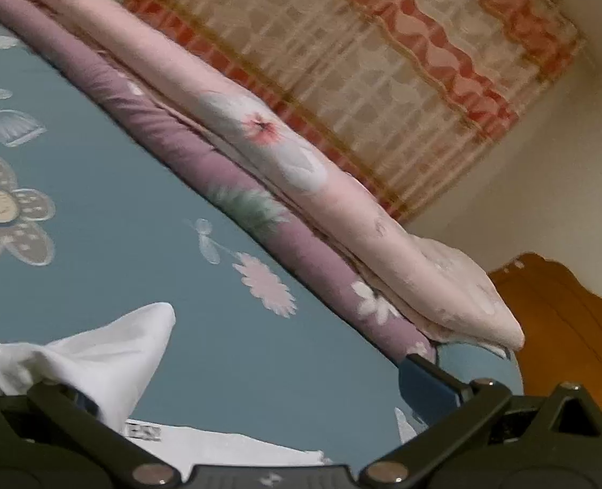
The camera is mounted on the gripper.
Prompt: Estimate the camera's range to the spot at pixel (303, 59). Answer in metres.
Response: About 2.082 metres

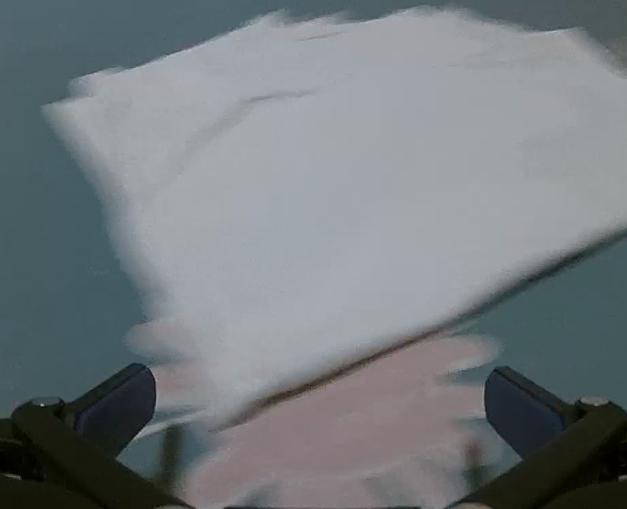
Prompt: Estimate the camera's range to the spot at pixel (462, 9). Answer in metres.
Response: About 0.477 metres

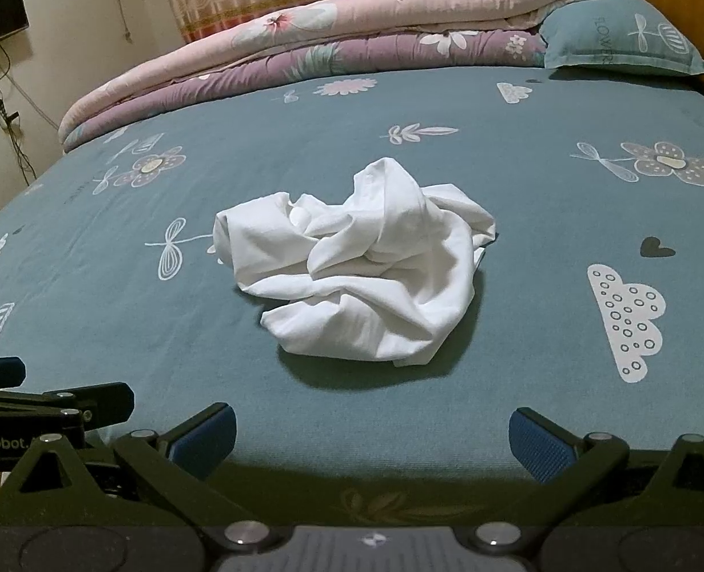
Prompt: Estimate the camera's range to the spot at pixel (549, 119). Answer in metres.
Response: About 0.629 metres

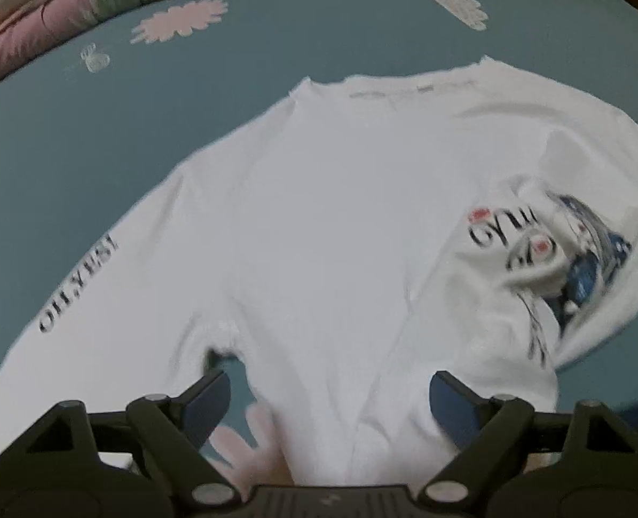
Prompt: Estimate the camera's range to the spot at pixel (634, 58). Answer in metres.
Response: About 0.402 metres

